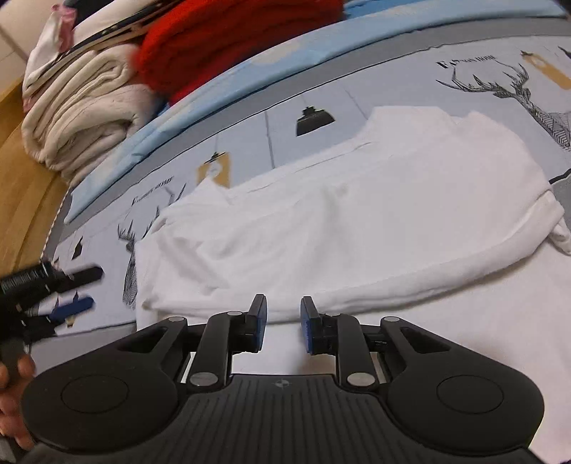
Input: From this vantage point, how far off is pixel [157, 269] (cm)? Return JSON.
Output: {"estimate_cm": 32.0}
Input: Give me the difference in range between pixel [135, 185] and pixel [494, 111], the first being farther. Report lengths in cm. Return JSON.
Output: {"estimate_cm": 29.5}
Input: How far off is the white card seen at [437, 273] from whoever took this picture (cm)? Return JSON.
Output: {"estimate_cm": null}
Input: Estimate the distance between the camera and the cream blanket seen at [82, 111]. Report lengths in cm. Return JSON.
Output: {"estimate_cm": 57.6}
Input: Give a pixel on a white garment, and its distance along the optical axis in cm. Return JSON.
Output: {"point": [357, 214], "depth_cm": 24.9}
